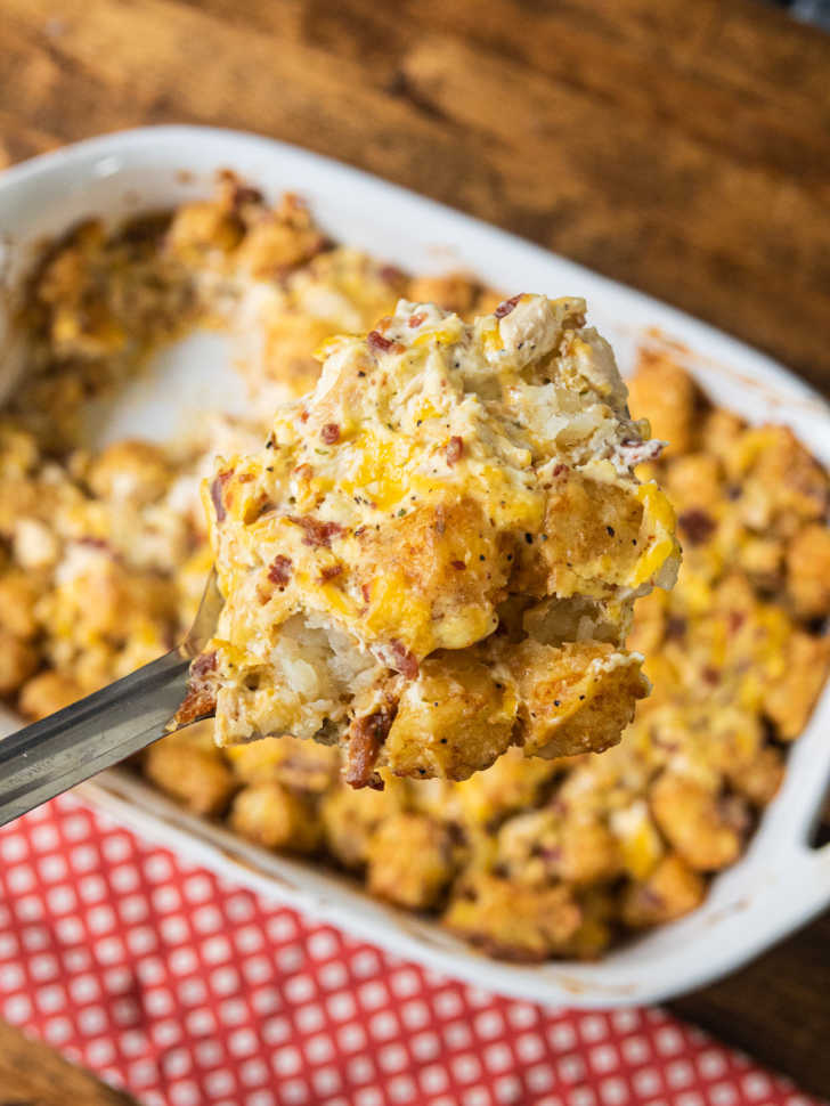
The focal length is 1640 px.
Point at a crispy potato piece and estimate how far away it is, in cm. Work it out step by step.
Position in the image: (433, 577)
Opposite edges: (368, 628), (495, 529)
Size in pixels = sqrt((495 - 368)^2 + (628 - 529)^2) = 161 px
True size ≈ 3.0 cm
Depth = focal length * true size / size in pixels = 1640 * 3.0 / 161 = 30.6 cm
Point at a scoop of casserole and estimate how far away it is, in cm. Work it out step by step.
Position in the image: (438, 549)
Opposite edges: (233, 743), (609, 347)
Size in pixels = sqrt((609 - 233)^2 + (743 - 347)^2) = 546 px
True size ≈ 10.5 cm
Depth = focal length * true size / size in pixels = 1640 * 10.5 / 546 = 31.5 cm
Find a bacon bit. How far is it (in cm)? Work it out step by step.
Position in the image: (367, 746)
Opposite edges: (355, 787), (384, 705)
Size in pixels = sqrt((384 - 355)^2 + (787 - 705)^2) = 87 px
True size ≈ 1.7 cm
Depth = focal length * true size / size in pixels = 1640 * 1.7 / 87 = 32.0 cm
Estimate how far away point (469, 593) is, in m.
0.30
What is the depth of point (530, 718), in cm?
31.7
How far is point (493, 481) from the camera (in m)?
0.31
